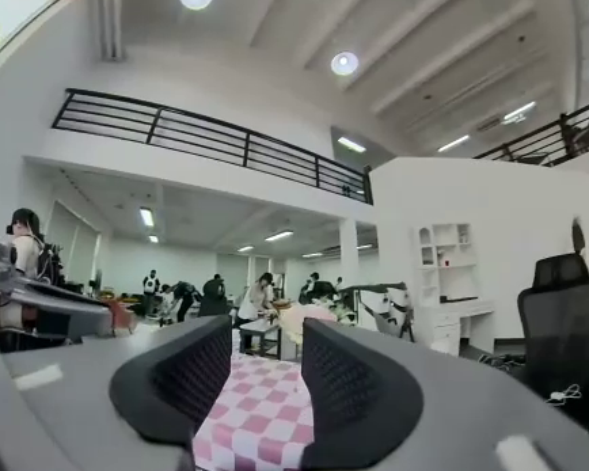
Is the spot at x=136, y=152 further away from the camera than the spot at x=269, y=44?
Nope.
Camera-to-spot at x=282, y=213 range? In metres, please.
4.18
From this vantage point, how far off is the spot at x=215, y=156? In metres, please.
2.93
Camera-to-spot at x=219, y=262 range? In metres, please.
6.07
Tell me: the spot at x=181, y=121 or the spot at x=296, y=250, which is nearer the camera?
spot at x=181, y=121
